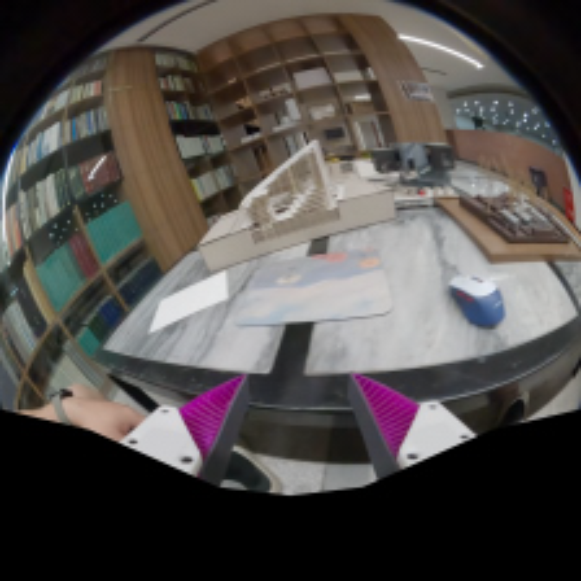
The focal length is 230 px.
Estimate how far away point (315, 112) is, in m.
2.507
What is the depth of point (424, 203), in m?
0.626
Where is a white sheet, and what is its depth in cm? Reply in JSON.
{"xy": [190, 304], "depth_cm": 48.2}
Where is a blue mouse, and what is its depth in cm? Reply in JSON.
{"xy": [478, 302], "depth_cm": 21.2}
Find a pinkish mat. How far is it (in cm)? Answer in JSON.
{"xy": [312, 289], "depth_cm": 39.6}
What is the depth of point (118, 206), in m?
1.123
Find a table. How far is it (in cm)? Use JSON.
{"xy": [418, 309], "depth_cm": 28.1}
